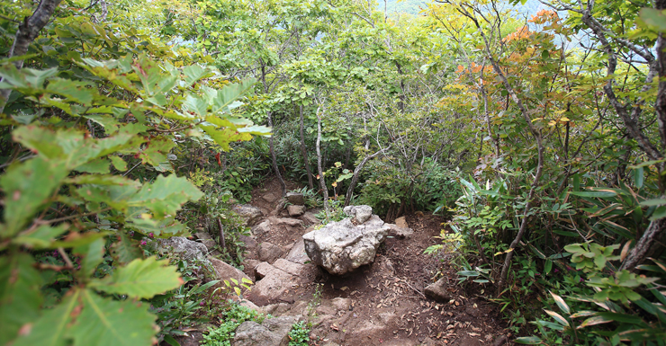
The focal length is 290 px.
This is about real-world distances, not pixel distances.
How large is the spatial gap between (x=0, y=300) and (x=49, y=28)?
186cm

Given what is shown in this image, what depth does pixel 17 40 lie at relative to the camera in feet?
3.51

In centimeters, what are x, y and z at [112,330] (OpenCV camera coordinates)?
(-43, 31, 58)

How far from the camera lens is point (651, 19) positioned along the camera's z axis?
834 millimetres

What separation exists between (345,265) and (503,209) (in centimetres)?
178

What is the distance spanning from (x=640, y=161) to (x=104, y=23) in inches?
138

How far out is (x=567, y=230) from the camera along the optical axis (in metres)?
2.28

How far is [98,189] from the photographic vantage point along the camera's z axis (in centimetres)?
79

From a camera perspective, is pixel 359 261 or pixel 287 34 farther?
pixel 287 34

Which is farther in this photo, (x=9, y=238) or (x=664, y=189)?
(x=664, y=189)

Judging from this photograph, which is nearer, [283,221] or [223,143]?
[223,143]

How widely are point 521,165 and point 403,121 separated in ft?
9.37

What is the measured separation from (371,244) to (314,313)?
108 centimetres

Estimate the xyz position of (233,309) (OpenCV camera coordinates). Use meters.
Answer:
(-0.84, 1.16, 2.49)

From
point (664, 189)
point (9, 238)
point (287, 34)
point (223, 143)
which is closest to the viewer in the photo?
point (9, 238)

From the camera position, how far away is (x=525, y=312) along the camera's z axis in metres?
2.31

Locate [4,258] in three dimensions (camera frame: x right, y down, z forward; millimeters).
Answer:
(-535, 139, 480)

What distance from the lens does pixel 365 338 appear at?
8.64ft

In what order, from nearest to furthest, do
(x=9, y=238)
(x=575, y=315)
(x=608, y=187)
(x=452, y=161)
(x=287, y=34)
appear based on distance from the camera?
(x=9, y=238), (x=575, y=315), (x=608, y=187), (x=452, y=161), (x=287, y=34)

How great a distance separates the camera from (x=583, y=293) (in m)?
1.94

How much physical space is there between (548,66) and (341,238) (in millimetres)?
2620

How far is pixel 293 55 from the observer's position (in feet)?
22.5

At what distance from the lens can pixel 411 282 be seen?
331 centimetres
